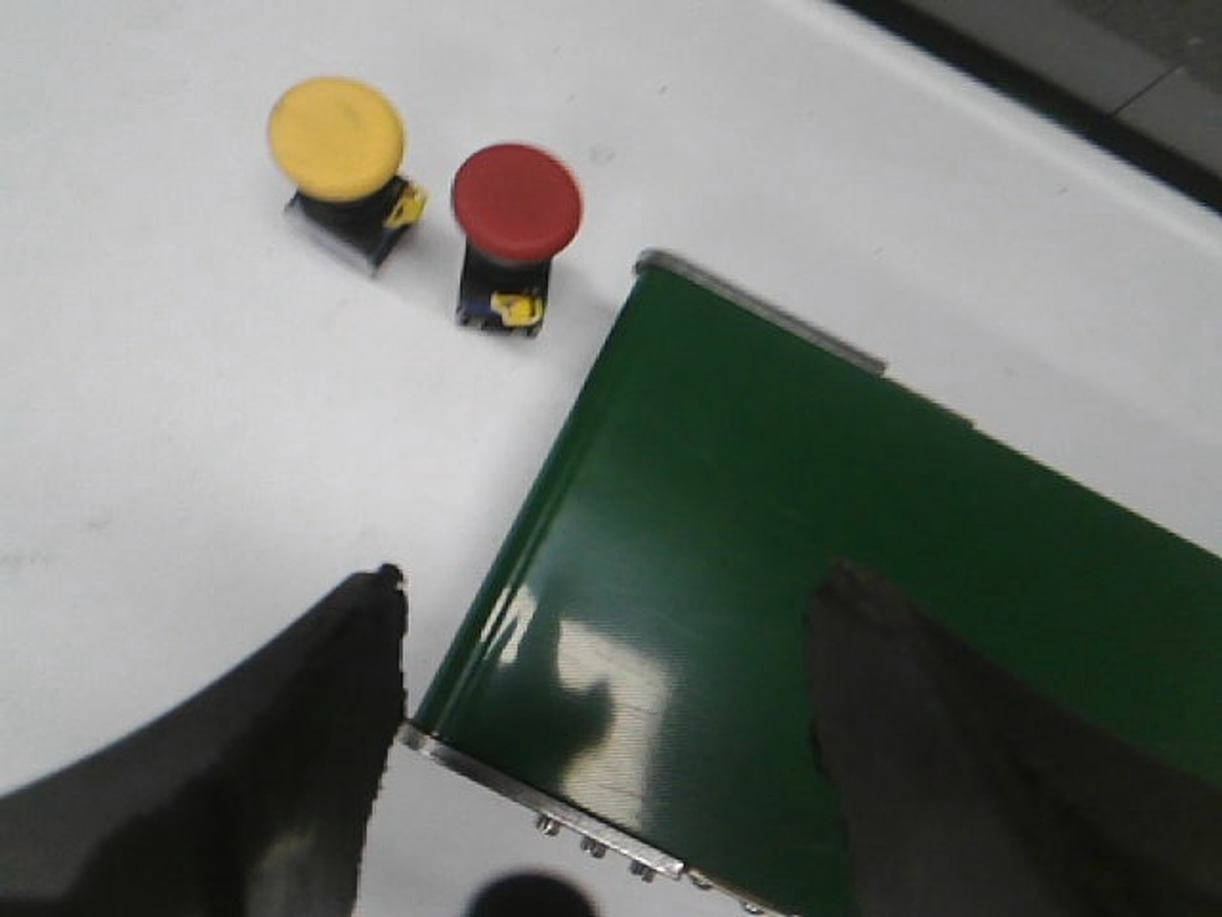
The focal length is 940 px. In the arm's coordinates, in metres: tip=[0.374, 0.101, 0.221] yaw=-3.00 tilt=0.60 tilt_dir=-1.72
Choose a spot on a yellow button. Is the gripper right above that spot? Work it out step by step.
Yellow button: at (337, 138)
Where the gripper would land: (492, 652)
Error right in the picture ≈ -0.052 m
Error up in the picture ≈ 0.142 m
Picture right, in the arm's axes = (cos(yaw), sin(yaw)) = (cos(-3.00), sin(-3.00)) = (-0.990, -0.141)
Picture up, in the arm's axes = (-sin(yaw), cos(yaw)) = (0.141, -0.990)
Move = error right × picture right + error up × picture up = -0.052 × (-0.990, -0.141) + 0.142 × (0.141, -0.990) = (0.072, -0.133) m
Target = tip + move = (0.374, 0.101) + (0.072, -0.133) = (0.446, -0.032) m
Distance to move = √(0.072² + (-0.133)²) = 0.151 m
Lined up (within 0.02 m)? 0.151 ≥ 0.02, so no
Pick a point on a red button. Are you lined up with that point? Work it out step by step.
Red button: at (516, 195)
Where the gripper would land: (492, 652)
Error right in the picture ≈ 0.000 m
Error up in the picture ≈ 0.128 m
Picture right, in the arm's axes = (cos(yaw), sin(yaw)) = (cos(-3.00), sin(-3.00)) = (-0.990, -0.141)
Picture up, in the arm's axes = (-sin(yaw), cos(yaw)) = (0.141, -0.990)
Move = error right × picture right + error up × picture up = 0.000 × (-0.990, -0.141) + 0.128 × (0.141, -0.990) = (0.018, -0.127) m
Target = tip + move = (0.374, 0.101) + (0.018, -0.127) = (0.392, -0.026) m
Distance to move = √(0.018² + (-0.127)²) = 0.128 m
Lined up (within 0.02 m)? 0.128 ≥ 0.02, so no
